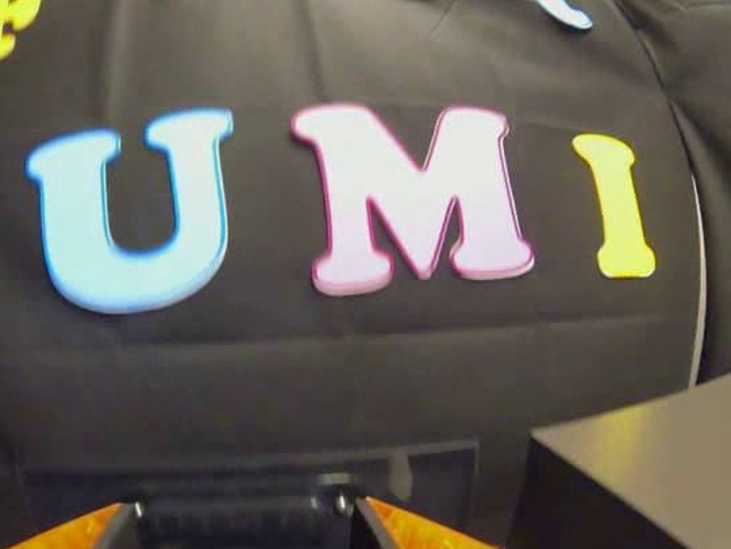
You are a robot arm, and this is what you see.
As the crow flies, the surface at (222, 31) to the surface at (74, 442) is 32 in.
Comparing how far the surface at (49, 352) and the surface at (537, 322) are from the camera, the nearer is the surface at (49, 352).
The range from the camera to the surface at (381, 272) is 25 in.
Seen from the camera, of the surface at (541, 495) and the surface at (197, 407) the further one is the surface at (197, 407).
Seen from the camera, the surface at (222, 31) lies at a depth of 24 in.
The camera sees the surface at (74, 442) at a depth of 21 in.
